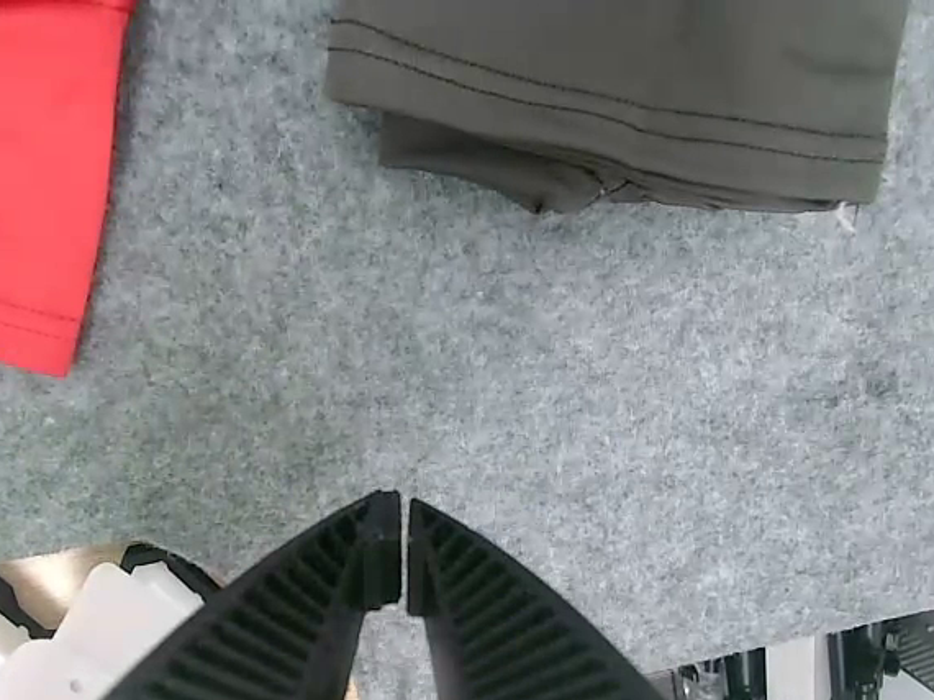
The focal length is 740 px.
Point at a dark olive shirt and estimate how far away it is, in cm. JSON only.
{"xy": [618, 84], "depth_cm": 20.4}
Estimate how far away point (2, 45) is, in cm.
19.6
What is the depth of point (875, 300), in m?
0.263
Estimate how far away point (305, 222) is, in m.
0.223
